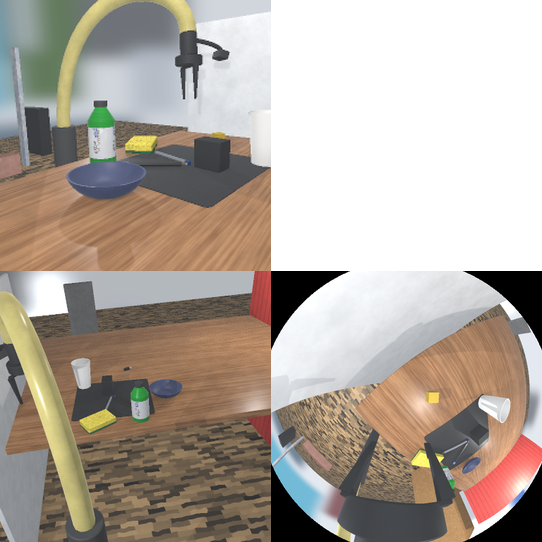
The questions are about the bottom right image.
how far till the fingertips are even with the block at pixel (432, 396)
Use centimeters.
About 10.3 centimeters, forward only.
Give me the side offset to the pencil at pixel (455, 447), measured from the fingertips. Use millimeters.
Just about 207 millimeters to the right.
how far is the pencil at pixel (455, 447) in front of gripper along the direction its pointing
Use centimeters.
Roughly 13.0 centimeters.
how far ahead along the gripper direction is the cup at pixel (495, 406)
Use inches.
Close to 2.1 inches.
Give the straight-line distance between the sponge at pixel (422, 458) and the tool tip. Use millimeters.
The gap is 200 millimeters.
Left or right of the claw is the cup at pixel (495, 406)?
Right!
